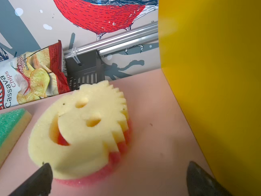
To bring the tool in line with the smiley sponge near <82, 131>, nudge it left.
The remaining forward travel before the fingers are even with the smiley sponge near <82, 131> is 4 centimeters.
